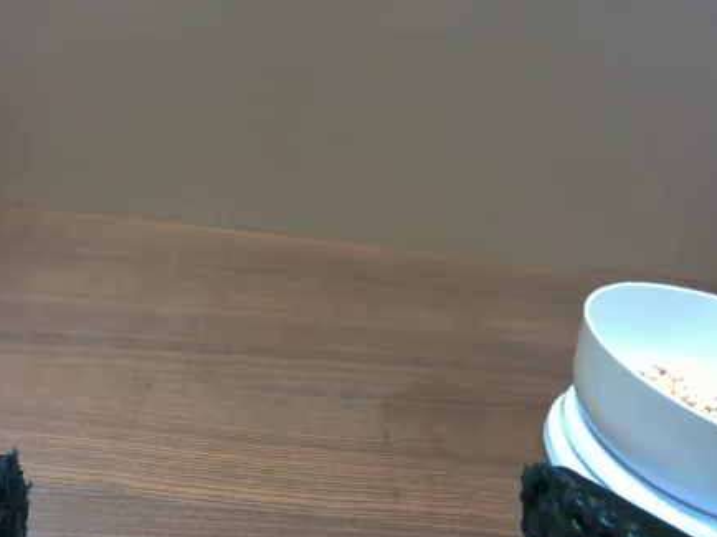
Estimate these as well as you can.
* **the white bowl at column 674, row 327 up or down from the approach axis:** Down.
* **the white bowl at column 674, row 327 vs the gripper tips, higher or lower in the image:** Higher.
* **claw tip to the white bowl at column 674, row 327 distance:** 37.6 cm.
